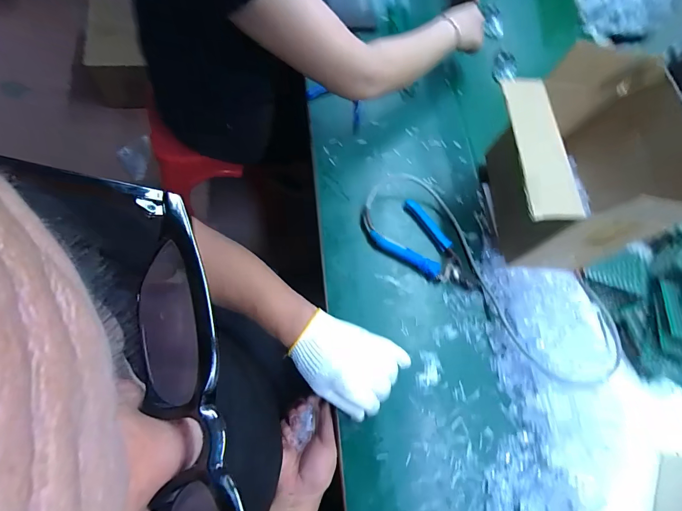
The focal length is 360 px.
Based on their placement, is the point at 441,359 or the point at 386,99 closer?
the point at 441,359

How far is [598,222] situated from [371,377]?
0.353m

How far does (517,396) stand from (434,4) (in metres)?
0.859

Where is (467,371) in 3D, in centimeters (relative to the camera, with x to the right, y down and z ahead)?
(18.9, 17.3, 53.7)

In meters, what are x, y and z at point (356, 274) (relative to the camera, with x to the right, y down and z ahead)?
(0.025, 0.030, 0.575)

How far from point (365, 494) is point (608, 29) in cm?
100.1

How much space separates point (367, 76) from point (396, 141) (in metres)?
0.154

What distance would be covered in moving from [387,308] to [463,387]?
0.158 m

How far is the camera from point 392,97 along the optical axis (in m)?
0.669

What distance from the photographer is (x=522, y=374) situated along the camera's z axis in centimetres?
52.1

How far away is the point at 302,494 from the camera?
0.459 m

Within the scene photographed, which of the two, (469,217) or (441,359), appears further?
(469,217)

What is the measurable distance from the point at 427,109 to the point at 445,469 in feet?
2.002

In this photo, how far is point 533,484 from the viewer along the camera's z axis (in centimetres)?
47.5

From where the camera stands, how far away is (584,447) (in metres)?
0.478

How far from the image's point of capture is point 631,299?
1.806 feet

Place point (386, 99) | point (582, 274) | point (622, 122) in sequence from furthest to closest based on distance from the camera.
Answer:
point (386, 99)
point (582, 274)
point (622, 122)

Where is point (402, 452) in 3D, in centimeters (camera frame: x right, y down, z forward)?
(8.3, 26.6, 48.6)

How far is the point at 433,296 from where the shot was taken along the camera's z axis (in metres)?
0.566

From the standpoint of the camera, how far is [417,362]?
532 millimetres

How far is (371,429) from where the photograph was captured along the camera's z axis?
19.42 inches

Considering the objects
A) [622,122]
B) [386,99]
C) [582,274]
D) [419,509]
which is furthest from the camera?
[386,99]
